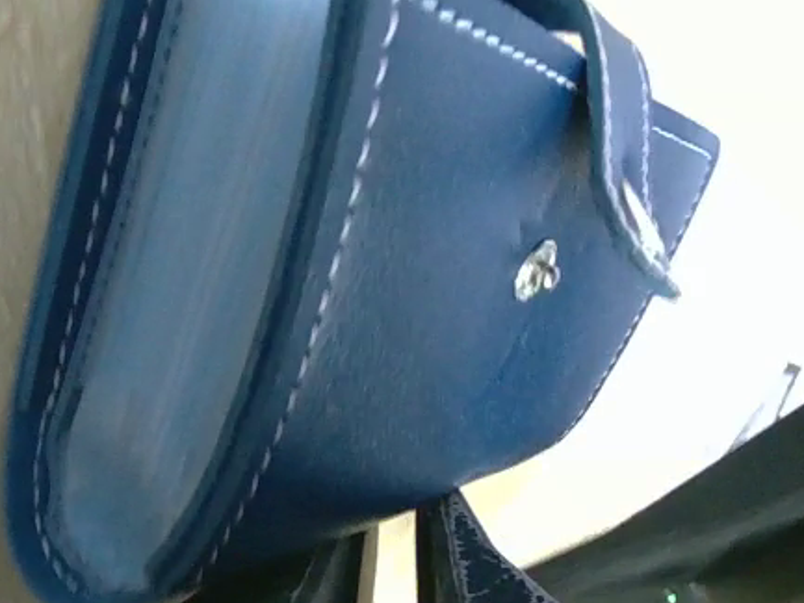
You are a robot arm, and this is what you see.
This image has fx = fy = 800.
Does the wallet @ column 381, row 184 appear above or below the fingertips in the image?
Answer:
above
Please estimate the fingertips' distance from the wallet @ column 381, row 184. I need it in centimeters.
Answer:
approx. 8.6 cm
